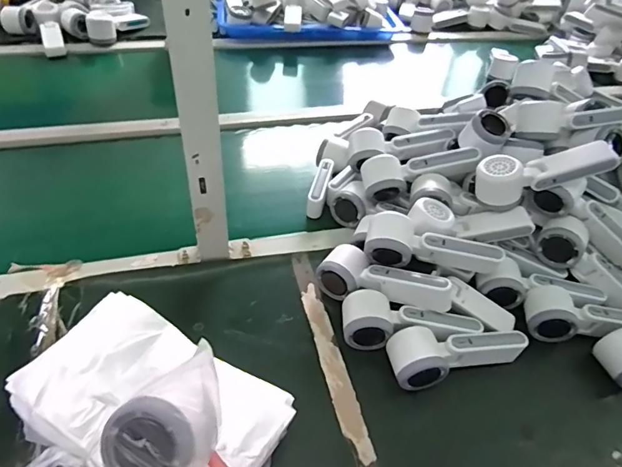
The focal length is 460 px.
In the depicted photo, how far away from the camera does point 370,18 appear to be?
3.764 ft

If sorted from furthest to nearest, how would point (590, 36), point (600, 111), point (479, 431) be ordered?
point (590, 36) → point (600, 111) → point (479, 431)

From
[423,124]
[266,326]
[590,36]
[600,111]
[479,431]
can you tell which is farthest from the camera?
[590,36]

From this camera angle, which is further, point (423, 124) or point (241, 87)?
point (241, 87)

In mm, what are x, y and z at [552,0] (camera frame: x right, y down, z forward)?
(689, -663, 1312)

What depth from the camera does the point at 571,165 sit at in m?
0.579

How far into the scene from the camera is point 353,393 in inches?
20.61

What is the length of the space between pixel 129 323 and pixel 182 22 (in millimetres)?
305

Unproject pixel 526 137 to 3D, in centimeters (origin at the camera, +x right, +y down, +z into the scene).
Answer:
(31.3, -13.9, 66.9)

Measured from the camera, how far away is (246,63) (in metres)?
1.192

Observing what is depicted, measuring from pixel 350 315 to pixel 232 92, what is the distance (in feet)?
2.912

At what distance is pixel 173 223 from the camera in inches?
40.99

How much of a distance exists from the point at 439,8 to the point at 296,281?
109.5 centimetres

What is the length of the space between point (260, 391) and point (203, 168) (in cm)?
24.9

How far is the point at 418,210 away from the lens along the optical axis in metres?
0.597

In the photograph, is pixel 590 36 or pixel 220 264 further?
pixel 590 36

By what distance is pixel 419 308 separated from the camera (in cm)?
55.5

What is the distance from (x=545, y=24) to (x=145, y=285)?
1.332 meters

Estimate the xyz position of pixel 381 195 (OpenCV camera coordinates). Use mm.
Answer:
(104, -56, 677)

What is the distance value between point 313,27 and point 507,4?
23.42 inches

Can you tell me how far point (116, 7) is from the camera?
3.724 ft

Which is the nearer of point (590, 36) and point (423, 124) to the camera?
point (423, 124)

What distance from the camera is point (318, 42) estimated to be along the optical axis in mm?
1165
